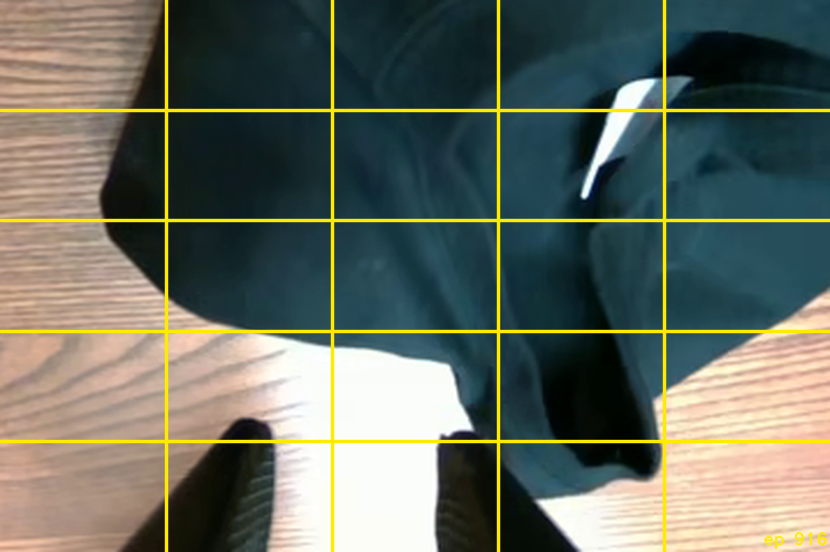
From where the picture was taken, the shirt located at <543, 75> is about 21.1 centimetres away.
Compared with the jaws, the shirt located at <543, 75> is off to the right.
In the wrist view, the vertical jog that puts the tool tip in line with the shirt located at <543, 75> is 0.9 centimetres up.
